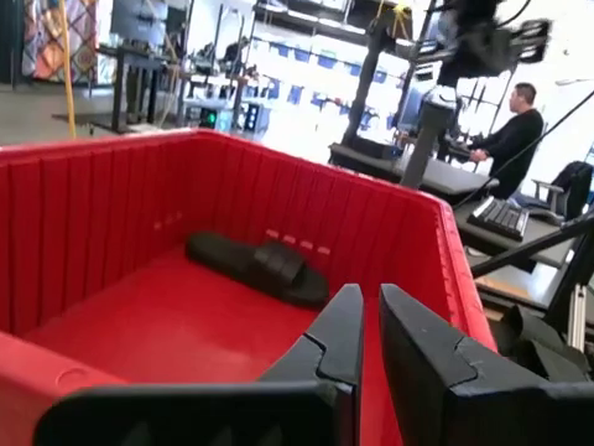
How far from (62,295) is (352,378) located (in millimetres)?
481

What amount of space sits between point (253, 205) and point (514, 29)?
1.501 feet

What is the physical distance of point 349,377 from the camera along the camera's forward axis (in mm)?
59

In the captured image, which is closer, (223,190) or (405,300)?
(405,300)

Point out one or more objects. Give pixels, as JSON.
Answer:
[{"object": "person", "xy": [512, 130]}]

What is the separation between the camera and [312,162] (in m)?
0.632

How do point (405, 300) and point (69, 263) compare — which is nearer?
point (405, 300)

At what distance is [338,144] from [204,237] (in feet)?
2.600

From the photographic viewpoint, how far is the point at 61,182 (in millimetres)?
414

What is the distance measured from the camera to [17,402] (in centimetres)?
15.2

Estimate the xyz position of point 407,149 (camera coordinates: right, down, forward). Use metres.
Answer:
(0.375, -0.248, 1.325)

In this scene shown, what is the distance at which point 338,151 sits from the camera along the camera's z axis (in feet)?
4.255

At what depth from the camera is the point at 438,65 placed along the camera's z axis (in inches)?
21.33

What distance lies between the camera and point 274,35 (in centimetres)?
513.2

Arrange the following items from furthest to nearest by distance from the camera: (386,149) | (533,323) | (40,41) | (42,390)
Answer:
(40,41)
(386,149)
(533,323)
(42,390)

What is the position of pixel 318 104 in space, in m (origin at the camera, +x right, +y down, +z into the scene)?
(0.282, -1.487, 5.054)

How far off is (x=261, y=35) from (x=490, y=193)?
4.485 meters

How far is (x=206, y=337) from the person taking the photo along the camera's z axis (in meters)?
0.486
